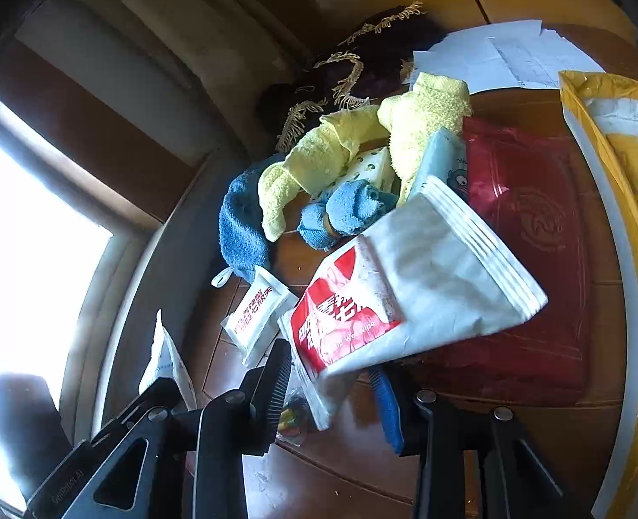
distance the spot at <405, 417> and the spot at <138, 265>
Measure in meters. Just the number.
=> 0.430
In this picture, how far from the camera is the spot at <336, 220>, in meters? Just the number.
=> 0.195
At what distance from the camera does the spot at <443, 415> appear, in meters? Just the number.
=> 0.065
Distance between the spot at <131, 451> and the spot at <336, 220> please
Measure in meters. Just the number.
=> 0.183
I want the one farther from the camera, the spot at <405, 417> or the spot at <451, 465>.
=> spot at <405, 417>
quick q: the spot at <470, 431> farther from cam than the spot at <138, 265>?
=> no
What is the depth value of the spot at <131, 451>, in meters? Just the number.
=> 0.046
